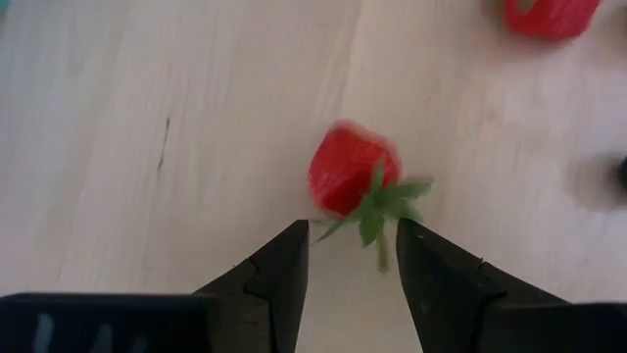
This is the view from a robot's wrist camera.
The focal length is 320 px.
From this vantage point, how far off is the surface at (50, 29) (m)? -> 0.130 meters
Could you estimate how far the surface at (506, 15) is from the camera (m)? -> 0.128 meters
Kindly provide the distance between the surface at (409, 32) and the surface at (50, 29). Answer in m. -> 0.151 meters
